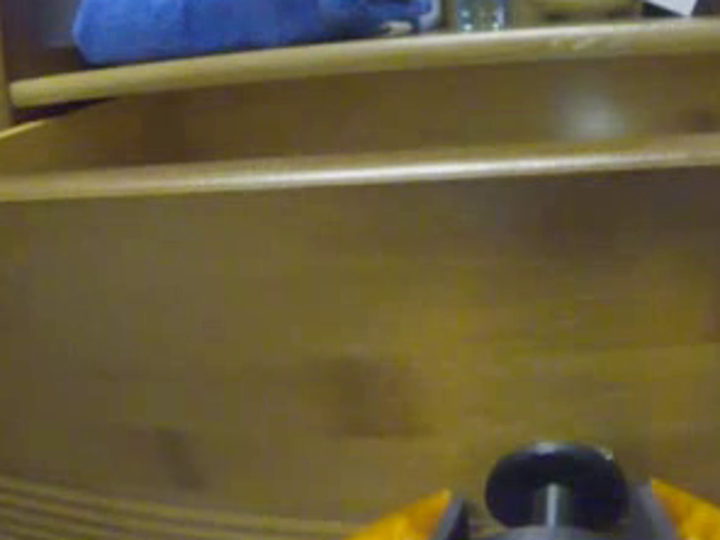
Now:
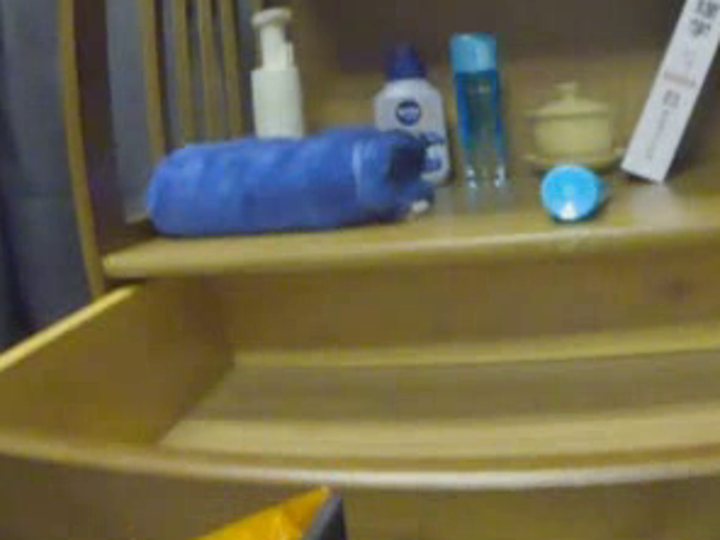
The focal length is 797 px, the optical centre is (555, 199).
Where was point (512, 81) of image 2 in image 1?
out of view
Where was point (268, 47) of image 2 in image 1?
out of view
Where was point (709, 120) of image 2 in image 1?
out of view
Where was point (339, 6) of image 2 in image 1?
out of view
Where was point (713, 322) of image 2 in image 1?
out of view
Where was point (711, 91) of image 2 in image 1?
out of view
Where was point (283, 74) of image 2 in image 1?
out of view
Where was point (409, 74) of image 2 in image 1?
out of view
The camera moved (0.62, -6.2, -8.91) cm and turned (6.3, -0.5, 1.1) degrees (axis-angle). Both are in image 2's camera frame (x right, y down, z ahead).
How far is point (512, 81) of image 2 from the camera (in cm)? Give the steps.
Match in image 1: out of view, so can't triangulate
Estimated depth ≈ 74.8 cm
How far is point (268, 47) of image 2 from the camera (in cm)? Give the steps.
Match in image 1: out of view, so can't triangulate
Estimated depth ≈ 64.0 cm
